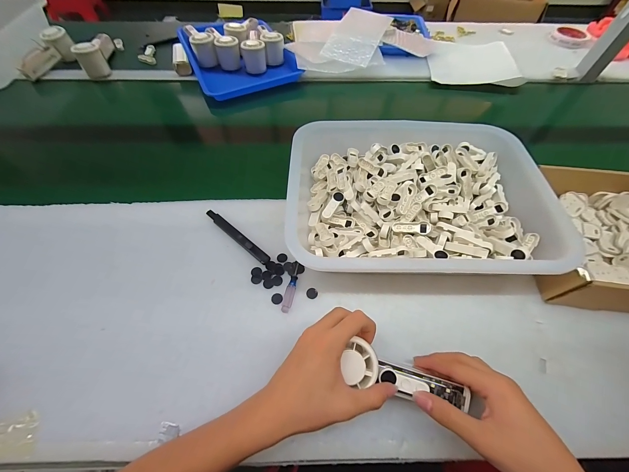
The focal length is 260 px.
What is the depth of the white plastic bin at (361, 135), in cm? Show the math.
Edges: (285, 236), (583, 240)
Physical span across the line of sight: about 46.5 cm
Span in the image = sqrt((583 - 285)^2 + (240 - 236)^2) = 298 px
Depth = focal length * physical span / span in the image = 260 * 46.5 / 298 = 40.6 cm
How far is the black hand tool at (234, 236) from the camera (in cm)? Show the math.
Edges: (207, 210), (268, 262)
Physical span across the line of sight: about 12.3 cm
Span in the image = sqrt((268 - 207)^2 + (262 - 210)^2) = 80 px
Depth = focal length * physical span / span in the image = 260 * 12.3 / 80 = 40.0 cm
